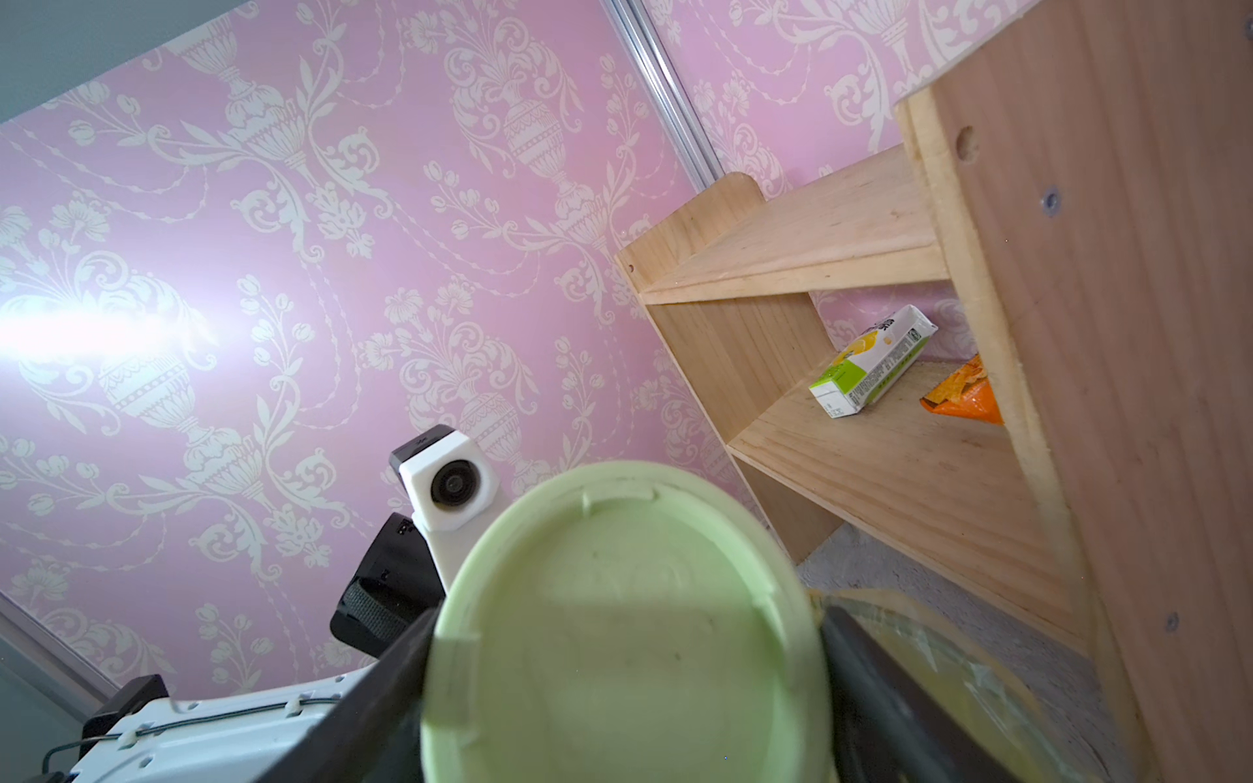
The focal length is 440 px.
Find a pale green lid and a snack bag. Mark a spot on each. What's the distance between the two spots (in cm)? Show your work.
Pale green lid: pixel (680, 610), depth ≈ 8.6 cm
Snack bag: pixel (963, 398), depth ≈ 35.5 cm
Offset in the image plane ≈ 26.3 cm
Depth offset = 35.5 - 8.6 = 26.9 cm
Straight-line distance = √(offset in the image plane² + depth offset²) = √(26.3² + 26.9²) = 37.6 cm
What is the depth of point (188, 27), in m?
0.50
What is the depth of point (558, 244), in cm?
65.4
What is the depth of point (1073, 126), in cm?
15.7
